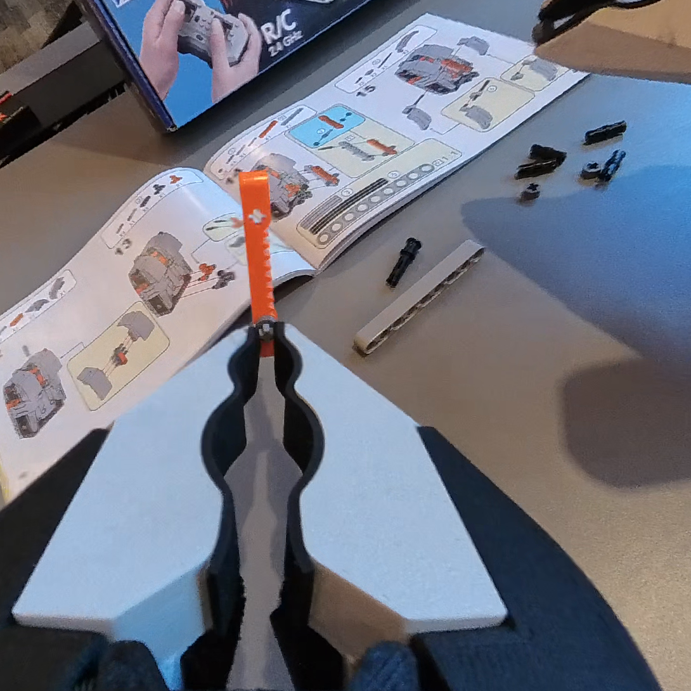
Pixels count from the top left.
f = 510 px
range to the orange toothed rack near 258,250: 146 mm.
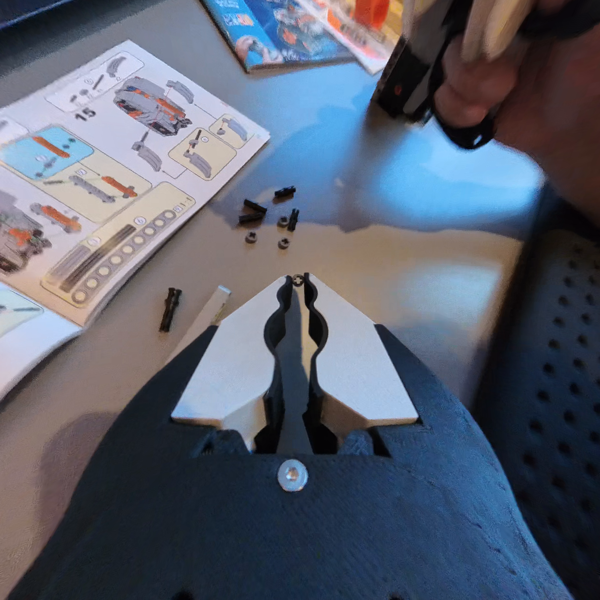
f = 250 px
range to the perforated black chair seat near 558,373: 176 mm.
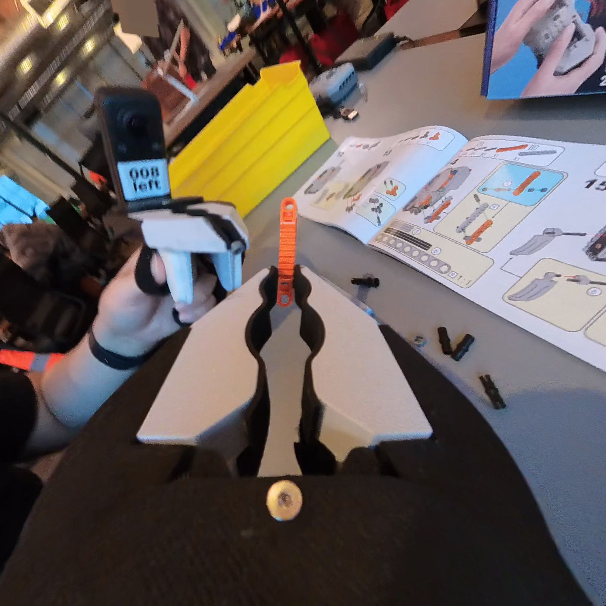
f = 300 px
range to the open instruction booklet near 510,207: 196 mm.
